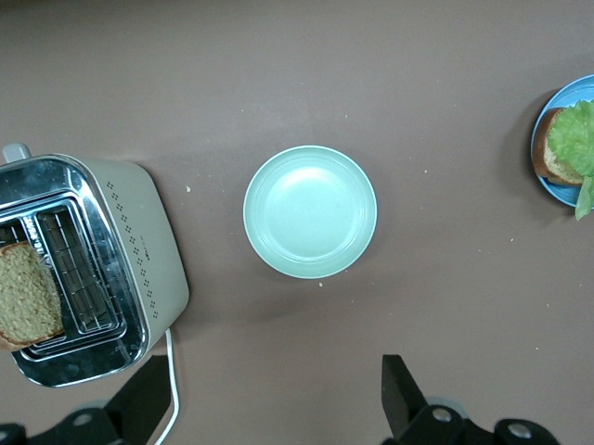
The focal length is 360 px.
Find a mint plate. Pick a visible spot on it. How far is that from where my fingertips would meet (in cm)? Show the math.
Where the fingertips would meet: pixel (277, 362), depth ≈ 16.4 cm
Mint plate: pixel (310, 211), depth ≈ 55.3 cm
Ahead = object depth - fingertip depth = 55.3 - 16.4 = 38.9 cm
Right of the fingertips ≈ 2.6 cm
Down from the fingertips ≈ -8.5 cm
Straight-line distance = sqrt(ahead^2 + right^2 + down^2) = sqrt(38.9^2 + 2.6^2 + (-8.5)^2) = 39.9 cm
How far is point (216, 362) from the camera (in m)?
0.59
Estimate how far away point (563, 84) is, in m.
0.54
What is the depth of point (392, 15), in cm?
52.5
